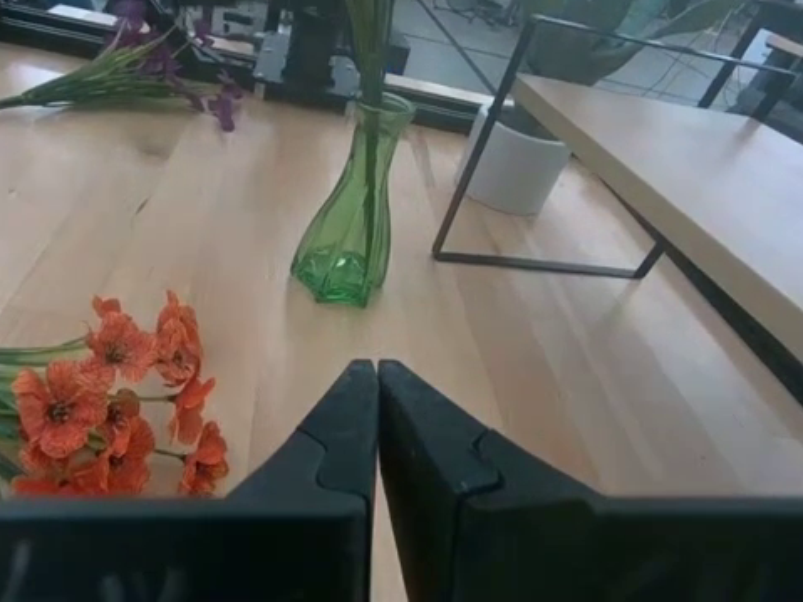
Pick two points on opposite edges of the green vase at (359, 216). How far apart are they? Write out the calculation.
Actual span ≈ 13.4 cm
Endpoints: (325, 300), (408, 100)
Apparent span = √((408 − 325)² + (300 − 100)²) = 217 px
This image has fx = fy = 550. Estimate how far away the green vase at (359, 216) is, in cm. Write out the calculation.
Distance from the camera = focal length × actual span ÷ apparent span = 550 × 13.4 ÷ 217 = 34.0 cm
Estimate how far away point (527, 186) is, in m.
0.507
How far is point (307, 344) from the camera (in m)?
0.326
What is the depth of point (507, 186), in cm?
50.9
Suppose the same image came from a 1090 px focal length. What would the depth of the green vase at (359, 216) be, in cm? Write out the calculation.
Distance from the camera = focal length × actual span ÷ apparent span = 1090 × 13.4 ÷ 217 = 67.3 cm
